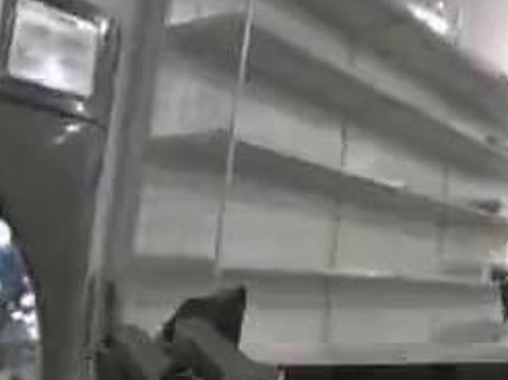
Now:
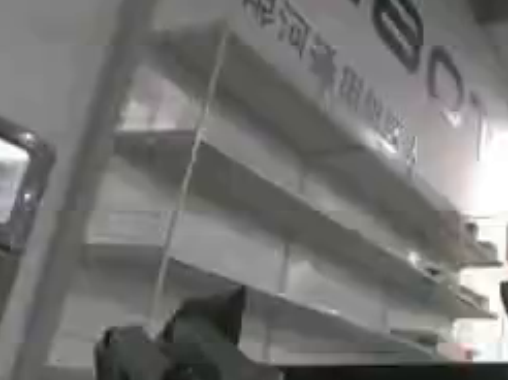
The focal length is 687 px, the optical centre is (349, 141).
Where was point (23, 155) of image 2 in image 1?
[92, 29]
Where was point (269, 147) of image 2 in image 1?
[316, 29]
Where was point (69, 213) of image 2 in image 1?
[135, 103]
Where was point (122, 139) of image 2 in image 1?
[174, 29]
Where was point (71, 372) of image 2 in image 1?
[155, 260]
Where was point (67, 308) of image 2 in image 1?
[144, 200]
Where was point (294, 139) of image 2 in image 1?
[339, 18]
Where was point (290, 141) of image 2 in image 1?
[336, 21]
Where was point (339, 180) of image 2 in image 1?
[388, 57]
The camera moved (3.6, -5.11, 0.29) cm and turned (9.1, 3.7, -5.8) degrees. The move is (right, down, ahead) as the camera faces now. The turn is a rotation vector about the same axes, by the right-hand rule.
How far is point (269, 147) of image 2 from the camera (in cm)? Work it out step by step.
Same point in image 1: (316, 29)
Lens distortion: small
Corrected for the turn = (316, 29) rotated by (-9.1, -3.7, 5.8) degrees = (278, 134)
Disparity in y = 134 - 147 = -13 px
Pixels from centre = 134 - 141 = -7 px
Depth = (focal length * move down - pixels from centre * move ahead) / disparity = (687 * (-5.11) - (-7) * 0.29) / (-13) = (-3510.57 - (-2.03)) / (-13) = -3508.54 / (-13) = 269.9 cm
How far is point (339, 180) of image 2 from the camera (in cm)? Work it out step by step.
Same point in image 1: (388, 57)
Lens distortion: small
Corrected for the turn = (388, 57) rotated by (-9.1, -3.7, 5.8) degrees = (346, 169)
Disparity in y = 169 - 180 = -11 px
Pixels from centre = 169 - 141 = 28 px
Depth = (focal length * move down - pixels from centre * move ahead) / disparity = (687 * (-5.11) - 28 * 0.29) / (-11) = (-3510.57 - 8.12) / (-11) = -3518.69 / (-11) = 319.9 cm
